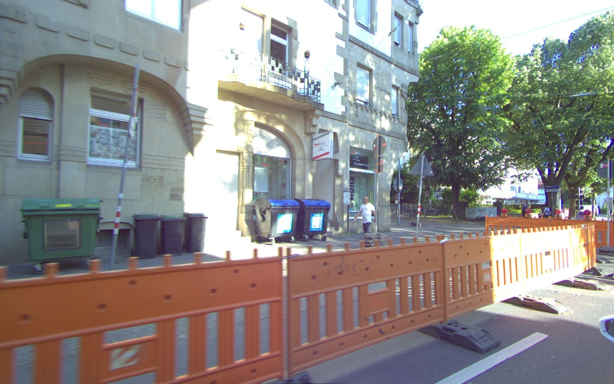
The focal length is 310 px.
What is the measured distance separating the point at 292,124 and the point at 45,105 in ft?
23.7

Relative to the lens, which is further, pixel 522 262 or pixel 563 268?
pixel 563 268

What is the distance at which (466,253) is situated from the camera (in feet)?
13.7

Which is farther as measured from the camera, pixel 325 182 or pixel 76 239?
pixel 325 182

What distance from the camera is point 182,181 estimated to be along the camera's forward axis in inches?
362

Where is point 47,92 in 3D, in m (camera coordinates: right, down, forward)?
(-6.07, -2.27, 7.31)

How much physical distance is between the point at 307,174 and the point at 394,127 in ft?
22.3

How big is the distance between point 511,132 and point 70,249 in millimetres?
35621

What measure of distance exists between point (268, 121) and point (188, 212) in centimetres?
438

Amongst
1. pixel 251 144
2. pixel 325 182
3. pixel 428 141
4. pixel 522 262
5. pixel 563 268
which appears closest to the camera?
pixel 522 262

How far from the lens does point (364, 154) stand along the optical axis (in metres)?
16.3

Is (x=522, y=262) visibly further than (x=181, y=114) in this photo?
No

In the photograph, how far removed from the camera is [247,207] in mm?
10748

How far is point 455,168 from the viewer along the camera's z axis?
2369cm

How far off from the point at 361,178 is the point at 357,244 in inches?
229

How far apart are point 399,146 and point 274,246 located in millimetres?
10242

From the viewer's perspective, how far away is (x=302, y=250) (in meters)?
9.00

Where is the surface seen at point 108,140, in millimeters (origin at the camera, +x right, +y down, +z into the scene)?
(-5253, -1339, 8244)

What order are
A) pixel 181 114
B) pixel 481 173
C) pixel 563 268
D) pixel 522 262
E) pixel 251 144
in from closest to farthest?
1. pixel 522 262
2. pixel 563 268
3. pixel 181 114
4. pixel 251 144
5. pixel 481 173

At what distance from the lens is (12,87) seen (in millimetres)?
6783

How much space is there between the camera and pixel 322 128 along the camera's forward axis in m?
13.0

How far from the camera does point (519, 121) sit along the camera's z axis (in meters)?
28.1

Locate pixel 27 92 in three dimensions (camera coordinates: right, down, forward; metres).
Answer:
(-6.49, -2.27, 7.26)
